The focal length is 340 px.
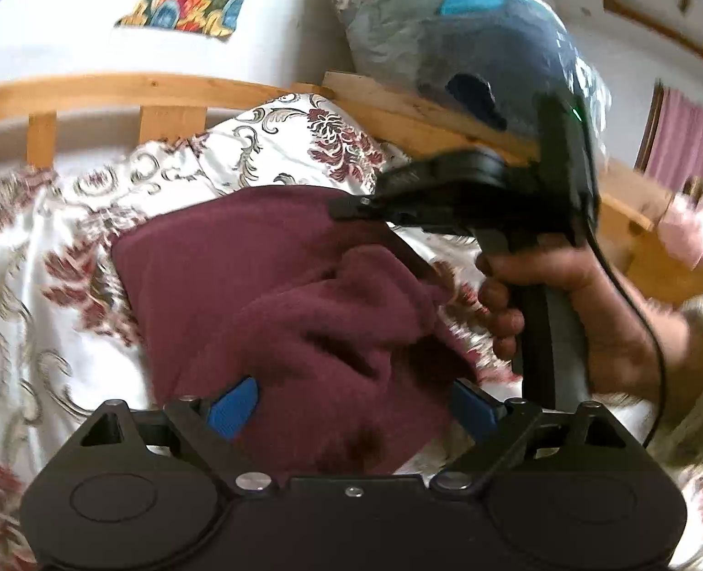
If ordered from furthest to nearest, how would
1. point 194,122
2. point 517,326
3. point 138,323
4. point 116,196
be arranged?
point 194,122, point 116,196, point 138,323, point 517,326

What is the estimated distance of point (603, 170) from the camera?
13.71 inches

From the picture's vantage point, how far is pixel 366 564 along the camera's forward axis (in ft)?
0.124

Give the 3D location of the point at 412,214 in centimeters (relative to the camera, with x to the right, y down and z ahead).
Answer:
(3.7, -4.3, 20.2)

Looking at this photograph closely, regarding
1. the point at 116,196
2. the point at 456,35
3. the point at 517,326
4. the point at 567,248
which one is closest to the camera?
the point at 567,248

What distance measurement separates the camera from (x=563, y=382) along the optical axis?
151 mm

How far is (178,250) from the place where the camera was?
22.1cm

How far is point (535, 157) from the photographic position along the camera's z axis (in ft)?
1.430

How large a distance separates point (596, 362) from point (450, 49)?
17.94 inches

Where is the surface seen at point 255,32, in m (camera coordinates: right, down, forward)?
(-0.186, -0.496, 0.513)

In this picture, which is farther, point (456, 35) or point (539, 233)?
point (456, 35)

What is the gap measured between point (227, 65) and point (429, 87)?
0.373 m

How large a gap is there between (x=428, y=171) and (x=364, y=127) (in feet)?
1.625

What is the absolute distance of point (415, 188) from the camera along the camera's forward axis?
0.556 ft

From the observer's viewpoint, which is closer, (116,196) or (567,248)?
(567,248)

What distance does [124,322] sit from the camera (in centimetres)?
22.4

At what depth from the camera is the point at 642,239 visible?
351 mm

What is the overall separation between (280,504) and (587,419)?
0.083m

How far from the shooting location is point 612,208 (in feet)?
1.222

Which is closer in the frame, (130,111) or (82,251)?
(82,251)

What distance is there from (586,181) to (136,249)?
0.301 meters

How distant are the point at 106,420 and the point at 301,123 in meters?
0.483

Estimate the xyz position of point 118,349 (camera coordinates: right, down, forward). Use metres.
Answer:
(-0.171, 0.045, 0.205)
